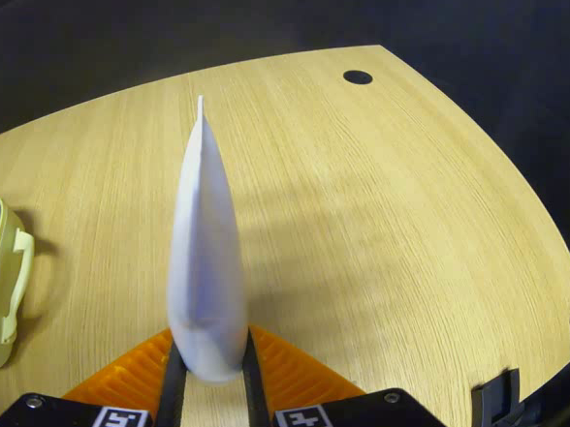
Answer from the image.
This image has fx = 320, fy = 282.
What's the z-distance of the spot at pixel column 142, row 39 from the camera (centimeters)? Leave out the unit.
42.7

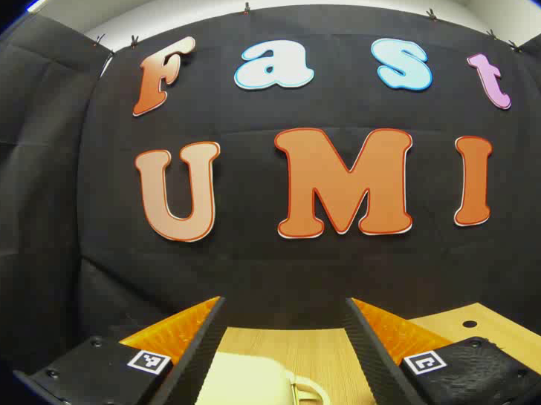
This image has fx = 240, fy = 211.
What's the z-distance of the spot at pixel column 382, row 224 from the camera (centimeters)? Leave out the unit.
59.9

